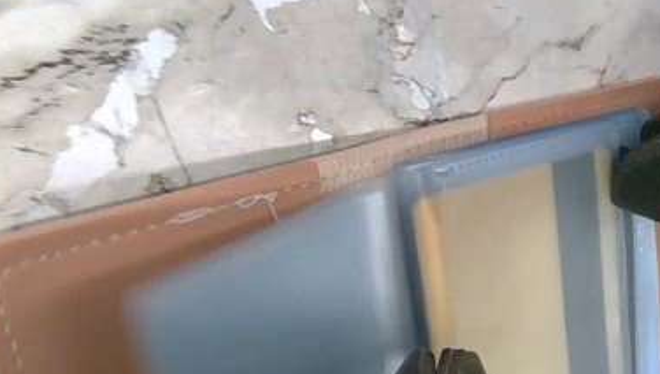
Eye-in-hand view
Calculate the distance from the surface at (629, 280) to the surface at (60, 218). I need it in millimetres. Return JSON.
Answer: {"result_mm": 133}
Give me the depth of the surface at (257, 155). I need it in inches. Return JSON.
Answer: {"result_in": 5.8}
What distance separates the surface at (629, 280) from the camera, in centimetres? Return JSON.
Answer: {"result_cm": 18.8}
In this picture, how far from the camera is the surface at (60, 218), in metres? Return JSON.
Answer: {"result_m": 0.135}
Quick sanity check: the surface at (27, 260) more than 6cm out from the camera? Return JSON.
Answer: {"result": true}
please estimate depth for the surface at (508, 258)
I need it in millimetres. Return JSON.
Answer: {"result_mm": 169}
